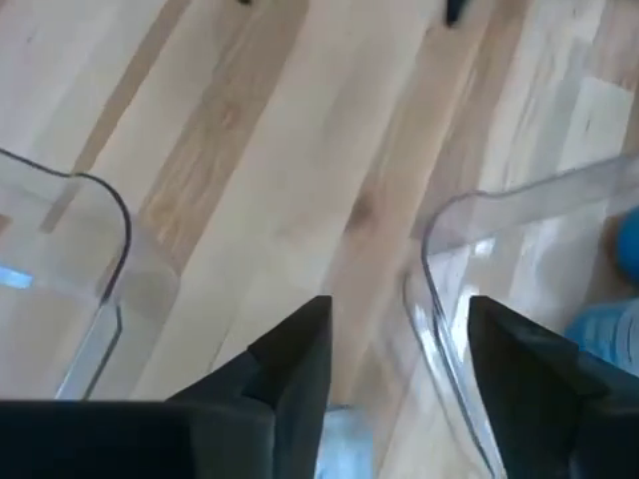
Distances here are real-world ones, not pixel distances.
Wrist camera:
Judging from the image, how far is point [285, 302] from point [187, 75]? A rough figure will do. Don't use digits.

Nineteen centimetres.

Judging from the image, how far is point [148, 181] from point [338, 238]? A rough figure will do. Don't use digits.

Fourteen centimetres.

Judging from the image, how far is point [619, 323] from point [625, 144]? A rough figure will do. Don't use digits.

Seventeen centimetres.

